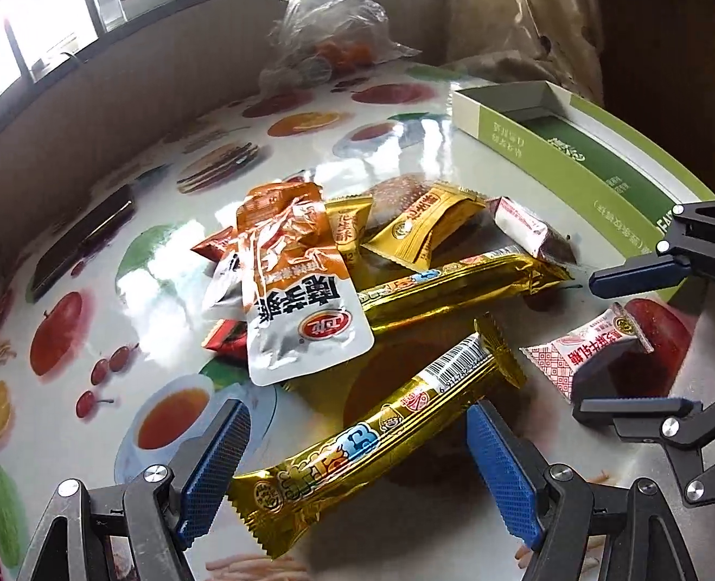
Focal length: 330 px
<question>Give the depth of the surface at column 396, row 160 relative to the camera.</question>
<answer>about 25.6 cm</answer>
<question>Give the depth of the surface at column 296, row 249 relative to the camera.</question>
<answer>about 16.7 cm</answer>
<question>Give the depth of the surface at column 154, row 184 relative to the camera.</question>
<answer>about 31.4 cm</answer>
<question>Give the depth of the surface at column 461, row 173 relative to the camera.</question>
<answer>about 23.5 cm</answer>
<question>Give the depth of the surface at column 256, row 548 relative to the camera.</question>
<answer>about 10.4 cm</answer>
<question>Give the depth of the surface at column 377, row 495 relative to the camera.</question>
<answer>about 11.6 cm</answer>
